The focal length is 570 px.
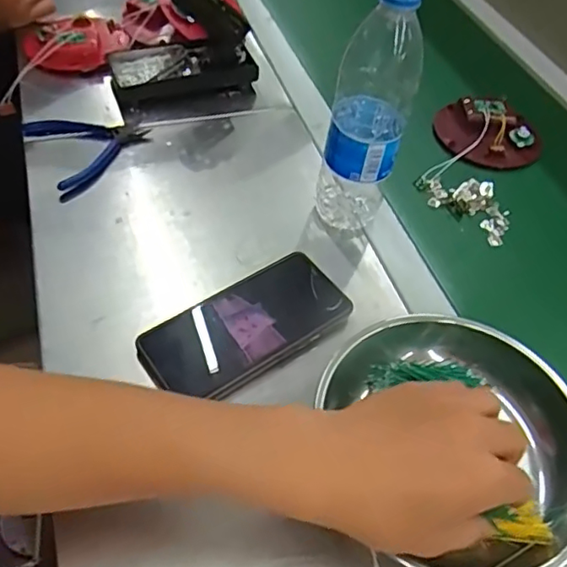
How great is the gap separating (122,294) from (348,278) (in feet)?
0.784

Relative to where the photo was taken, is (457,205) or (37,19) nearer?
(457,205)

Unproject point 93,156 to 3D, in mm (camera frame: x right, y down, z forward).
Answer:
(-197, -131, 591)

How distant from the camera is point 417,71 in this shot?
458 millimetres

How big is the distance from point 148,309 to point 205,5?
0.364 m

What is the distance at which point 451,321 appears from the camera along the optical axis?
43.7 centimetres

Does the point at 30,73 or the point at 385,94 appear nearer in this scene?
the point at 385,94

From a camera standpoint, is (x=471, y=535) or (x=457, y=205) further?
(x=457, y=205)

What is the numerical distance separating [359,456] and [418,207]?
35.7 cm

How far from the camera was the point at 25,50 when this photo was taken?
713 mm

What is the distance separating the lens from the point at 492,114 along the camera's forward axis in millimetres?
654

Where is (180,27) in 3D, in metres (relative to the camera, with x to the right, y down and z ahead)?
(-0.130, -0.322, 0.719)

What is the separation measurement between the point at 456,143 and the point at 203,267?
330 mm

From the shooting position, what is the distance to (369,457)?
29.7 cm

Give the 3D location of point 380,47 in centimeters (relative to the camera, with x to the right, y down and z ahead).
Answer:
(7.5, -18.2, 44.0)

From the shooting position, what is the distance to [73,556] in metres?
0.414

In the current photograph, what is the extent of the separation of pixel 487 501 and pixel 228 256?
307mm

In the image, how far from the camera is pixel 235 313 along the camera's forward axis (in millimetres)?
465

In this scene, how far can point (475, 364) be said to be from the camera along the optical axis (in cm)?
45.7

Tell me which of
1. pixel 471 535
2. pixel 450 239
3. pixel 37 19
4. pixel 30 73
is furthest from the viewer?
pixel 37 19

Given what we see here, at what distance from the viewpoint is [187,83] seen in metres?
0.668

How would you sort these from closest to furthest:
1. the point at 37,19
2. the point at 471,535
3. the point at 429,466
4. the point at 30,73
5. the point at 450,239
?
1. the point at 429,466
2. the point at 471,535
3. the point at 450,239
4. the point at 30,73
5. the point at 37,19

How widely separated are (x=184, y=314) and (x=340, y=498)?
0.217 metres
